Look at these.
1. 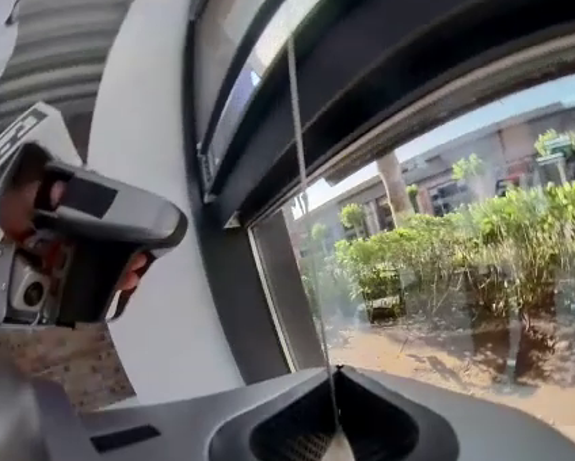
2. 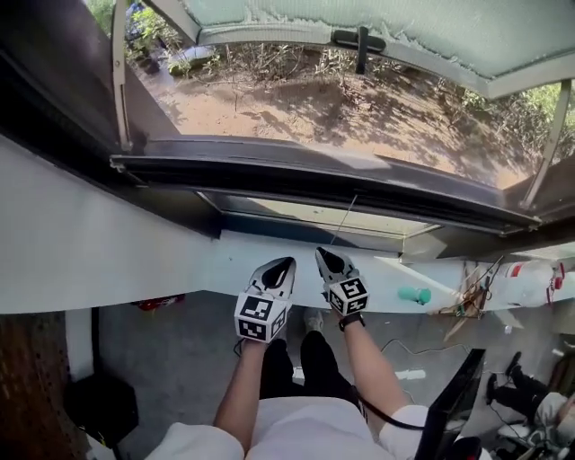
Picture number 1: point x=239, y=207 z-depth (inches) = 15
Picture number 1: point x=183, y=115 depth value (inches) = 22
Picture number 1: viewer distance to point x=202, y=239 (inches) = 19
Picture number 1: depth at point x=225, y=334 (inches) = 19
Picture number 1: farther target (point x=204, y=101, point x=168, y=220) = point x=204, y=101
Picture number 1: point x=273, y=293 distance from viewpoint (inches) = 21
